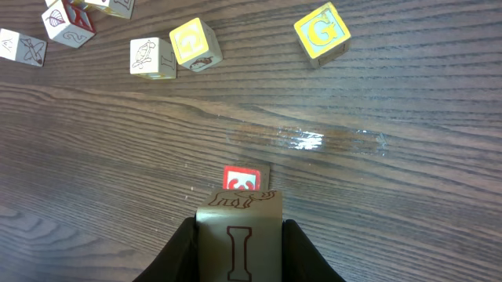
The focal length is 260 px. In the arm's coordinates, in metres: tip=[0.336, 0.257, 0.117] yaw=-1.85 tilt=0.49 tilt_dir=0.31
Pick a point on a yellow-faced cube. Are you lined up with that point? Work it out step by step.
Yellow-faced cube: pixel (323, 34)
Going straight down, the gripper lands at: (248, 233)
Offset right in the picture ≈ 0.026 m
Offset up in the picture ≈ 0.105 m
Picture right, in the arm's axes = (cos(yaw), sin(yaw)) = (cos(-1.85), sin(-1.85)) = (-0.276, -0.961)
Picture up, in the arm's axes = (-sin(yaw), cos(yaw)) = (0.961, -0.276)
Move = offset right · picture right + offset up · picture up = 0.026 · (-0.276, -0.961) + 0.105 · (0.961, -0.276) = (0.094, -0.054) m
Target = tip + move = (0.336, 0.257) + (0.094, -0.054) = (0.430, 0.203) m
Distance to move = √(0.094² + (-0.054)²) = 0.108 m
Lined up (within 0.02 m)? 0.108 ≥ 0.02, so no
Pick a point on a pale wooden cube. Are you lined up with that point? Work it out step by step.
Pale wooden cube: pixel (198, 51)
Going straight down, the gripper lands at: (248, 233)
Offset right in the picture ≈ -0.071 m
Offset up in the picture ≈ 0.102 m
Picture right, in the arm's axes = (cos(yaw), sin(yaw)) = (cos(-1.85), sin(-1.85)) = (-0.276, -0.961)
Picture up, in the arm's axes = (-sin(yaw), cos(yaw)) = (0.961, -0.276)
Move = offset right · picture right + offset up · picture up = -0.071 · (-0.276, -0.961) + 0.102 · (0.961, -0.276) = (0.118, 0.040) m
Target = tip + move = (0.336, 0.257) + (0.118, 0.040) = (0.454, 0.297) m
Distance to move = √(0.118² + 0.040²) = 0.125 m
Lined up (within 0.02 m)? 0.125 ≥ 0.02, so no
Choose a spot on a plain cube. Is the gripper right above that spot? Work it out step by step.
Plain cube: pixel (23, 48)
Going straight down, the gripper lands at: (248, 233)
Offset right in the picture ≈ -0.290 m
Offset up in the picture ≈ 0.129 m
Picture right, in the arm's axes = (cos(yaw), sin(yaw)) = (cos(-1.85), sin(-1.85)) = (-0.276, -0.961)
Picture up, in the arm's axes = (-sin(yaw), cos(yaw)) = (0.961, -0.276)
Move = offset right · picture right + offset up · picture up = -0.290 · (-0.276, -0.961) + 0.129 · (0.961, -0.276) = (0.204, 0.243) m
Target = tip + move = (0.336, 0.257) + (0.204, 0.243) = (0.540, 0.500) m
Distance to move = √(0.204² + 0.243²) = 0.317 m
Lined up (within 0.02 m)? 0.317 ≥ 0.02, so no
